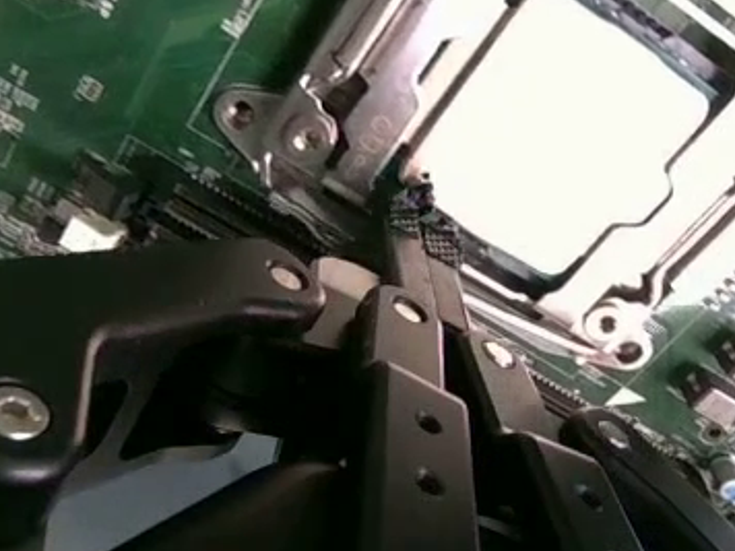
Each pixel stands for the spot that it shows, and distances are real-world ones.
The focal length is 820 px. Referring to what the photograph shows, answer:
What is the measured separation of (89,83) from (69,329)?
79 millimetres

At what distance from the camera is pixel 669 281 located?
0.160m

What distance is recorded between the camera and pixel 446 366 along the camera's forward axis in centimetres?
12.4

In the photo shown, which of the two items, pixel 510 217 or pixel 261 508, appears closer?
pixel 261 508

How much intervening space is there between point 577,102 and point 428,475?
0.264 feet

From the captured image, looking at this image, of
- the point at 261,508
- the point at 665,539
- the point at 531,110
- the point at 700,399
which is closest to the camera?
the point at 261,508

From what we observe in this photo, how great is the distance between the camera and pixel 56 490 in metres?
0.069

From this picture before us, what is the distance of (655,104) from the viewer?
14.1 cm

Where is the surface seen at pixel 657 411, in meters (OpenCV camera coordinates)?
(0.064, 0.030, 0.183)

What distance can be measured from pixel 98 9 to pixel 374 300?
0.238 feet

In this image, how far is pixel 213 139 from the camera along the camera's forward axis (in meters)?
0.153

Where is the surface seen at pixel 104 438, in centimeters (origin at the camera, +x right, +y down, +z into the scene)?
(-3.0, 1.9, 9.2)

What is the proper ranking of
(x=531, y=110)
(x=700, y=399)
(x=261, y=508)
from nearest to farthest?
(x=261, y=508) < (x=531, y=110) < (x=700, y=399)

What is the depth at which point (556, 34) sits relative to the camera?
0.442 ft

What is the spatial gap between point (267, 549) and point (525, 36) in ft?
0.310

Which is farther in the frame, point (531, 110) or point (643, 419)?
point (643, 419)

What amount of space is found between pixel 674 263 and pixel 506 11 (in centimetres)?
6.1

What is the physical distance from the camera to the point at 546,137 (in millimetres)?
143

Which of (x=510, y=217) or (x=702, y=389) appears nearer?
(x=510, y=217)

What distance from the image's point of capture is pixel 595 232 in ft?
0.502

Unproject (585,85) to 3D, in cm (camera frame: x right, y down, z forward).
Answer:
(3.6, -3.2, 13.9)

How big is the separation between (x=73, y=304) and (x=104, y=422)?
0.015 m

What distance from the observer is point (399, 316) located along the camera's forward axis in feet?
0.385
